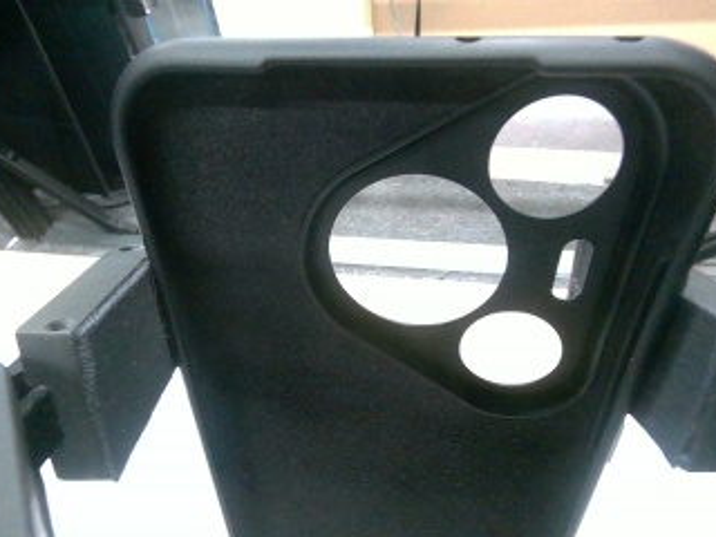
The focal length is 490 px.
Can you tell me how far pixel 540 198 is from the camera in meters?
1.393

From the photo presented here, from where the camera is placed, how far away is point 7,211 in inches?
52.04

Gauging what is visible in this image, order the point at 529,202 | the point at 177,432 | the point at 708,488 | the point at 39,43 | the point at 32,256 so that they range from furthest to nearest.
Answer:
the point at 529,202 > the point at 39,43 > the point at 32,256 > the point at 177,432 > the point at 708,488

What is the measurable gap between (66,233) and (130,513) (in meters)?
1.393

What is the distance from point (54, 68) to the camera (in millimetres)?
1122

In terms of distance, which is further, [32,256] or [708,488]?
[32,256]

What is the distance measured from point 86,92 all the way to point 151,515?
1273 millimetres

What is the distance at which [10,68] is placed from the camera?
1.093 meters

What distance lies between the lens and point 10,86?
1.130 metres

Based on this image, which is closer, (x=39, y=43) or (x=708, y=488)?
(x=708, y=488)

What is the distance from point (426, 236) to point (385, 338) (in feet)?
4.084

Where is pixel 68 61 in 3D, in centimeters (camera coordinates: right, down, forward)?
(-70.0, -50.0, 114.2)

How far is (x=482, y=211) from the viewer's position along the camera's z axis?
1.353m

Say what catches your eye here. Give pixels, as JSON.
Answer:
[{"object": "black phone case", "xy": [406, 336]}]

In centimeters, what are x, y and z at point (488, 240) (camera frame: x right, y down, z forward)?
(33.9, -7.3, 127.5)

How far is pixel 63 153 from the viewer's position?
1.277 meters

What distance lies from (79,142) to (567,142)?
1.431 m

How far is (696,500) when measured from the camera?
23.1 centimetres
